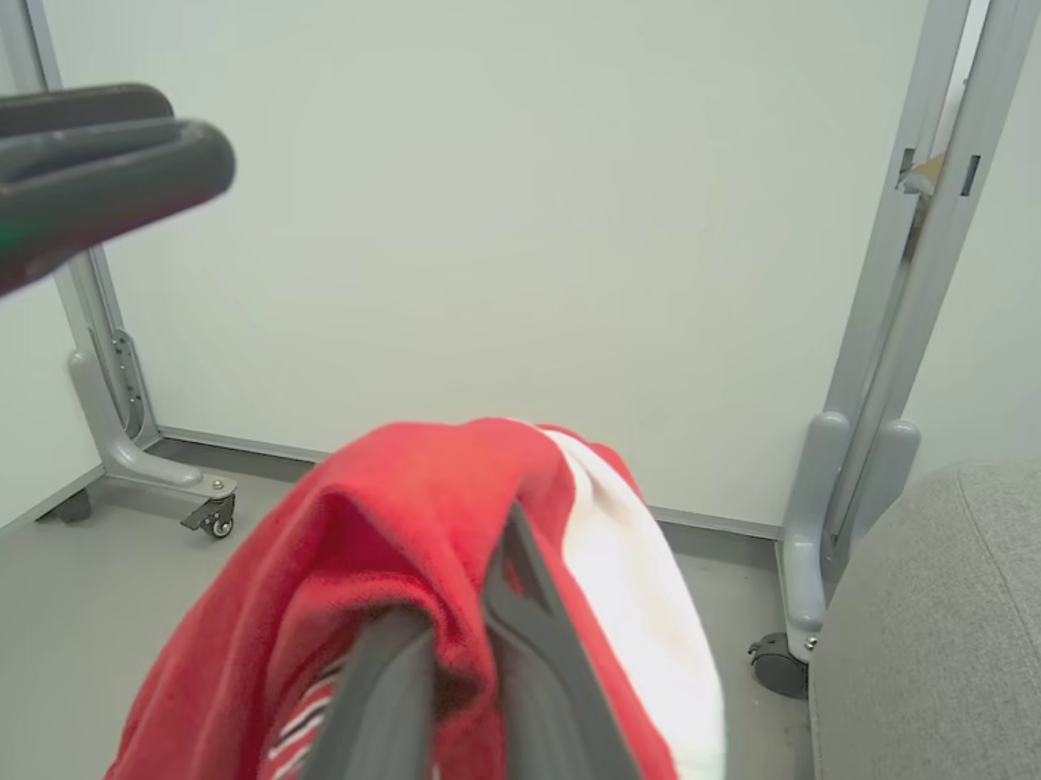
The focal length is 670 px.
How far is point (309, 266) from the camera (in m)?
0.86
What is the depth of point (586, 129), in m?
0.68
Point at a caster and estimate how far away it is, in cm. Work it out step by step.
Pixel: (781, 671)
Edges: (759, 640), (800, 697)
Size in the image = √((800 − 759)² + (697 − 640)²) = 70 px
Actual size ≈ 6.8 cm
Distance = focal length × actual size / size in the image = 670 × 6.8 / 70 = 65.1 cm
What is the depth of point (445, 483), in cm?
9.1
